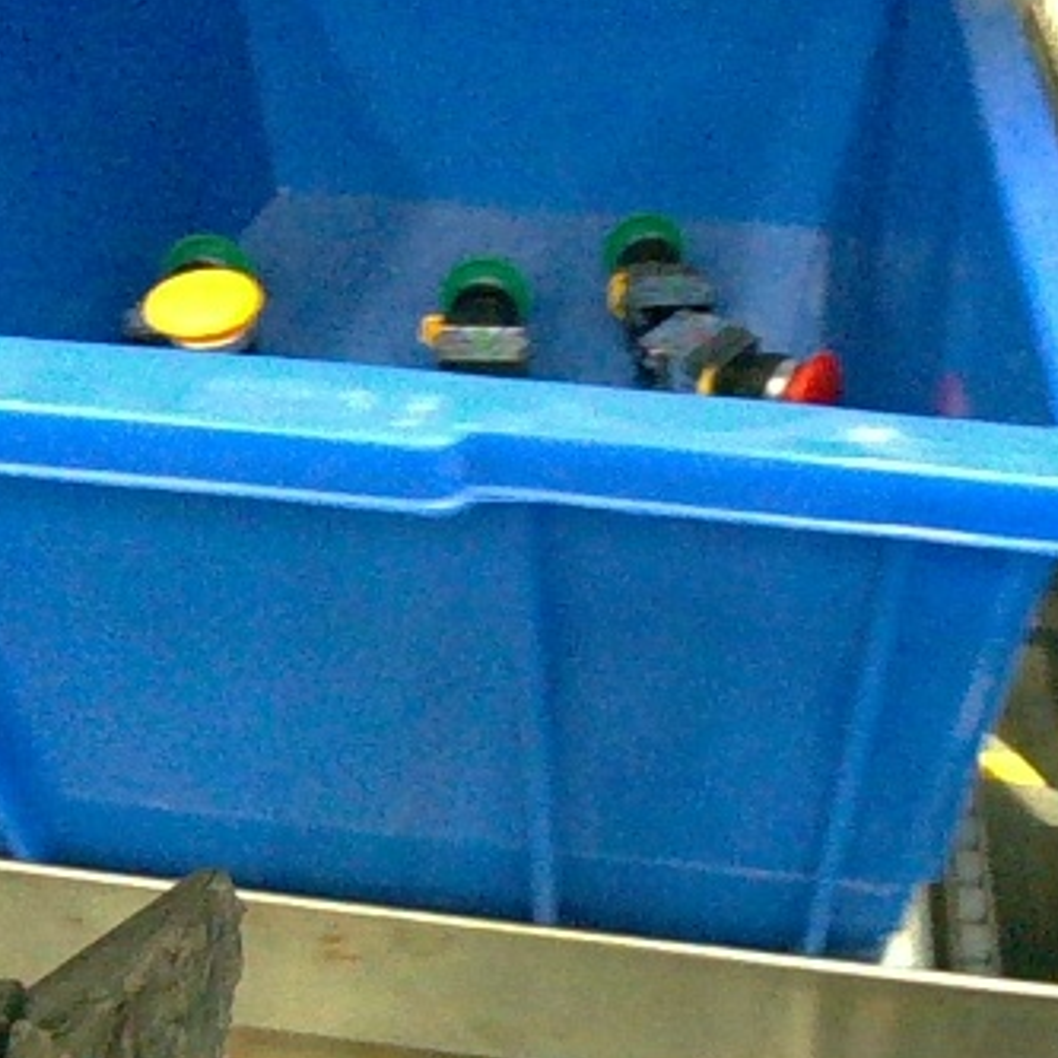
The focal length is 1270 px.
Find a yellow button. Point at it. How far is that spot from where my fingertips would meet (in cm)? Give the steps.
Where the fingertips would meet: at (753, 916), depth ≈ 10.2 cm
Yellow button: at (201, 309), depth ≈ 50.3 cm
Ahead = object depth − fingertip depth = 50.3 − 10.2 = 40.1 cm
Right of the fingertips ≈ -18.4 cm
Down from the fingertips ≈ -15.6 cm
Total distance = √(ahead² + right² + down²) = √(40.1² + (-18.4)² + (-15.6)²) = 46.8 cm
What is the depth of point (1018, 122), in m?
0.33
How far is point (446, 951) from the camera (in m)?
0.29
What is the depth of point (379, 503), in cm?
21.3
